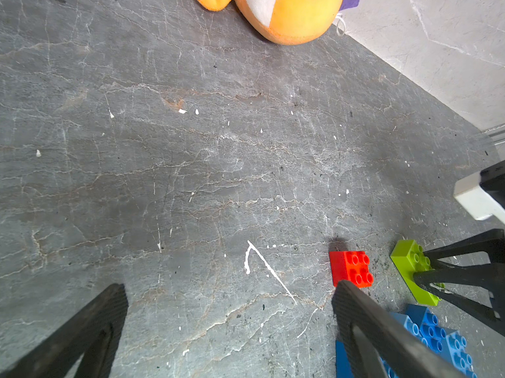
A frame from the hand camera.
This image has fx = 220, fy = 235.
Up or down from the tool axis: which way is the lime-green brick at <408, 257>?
down
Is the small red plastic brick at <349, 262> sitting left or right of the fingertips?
right
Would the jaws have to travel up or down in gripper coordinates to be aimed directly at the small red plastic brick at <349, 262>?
down
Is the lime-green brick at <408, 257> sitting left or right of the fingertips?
right
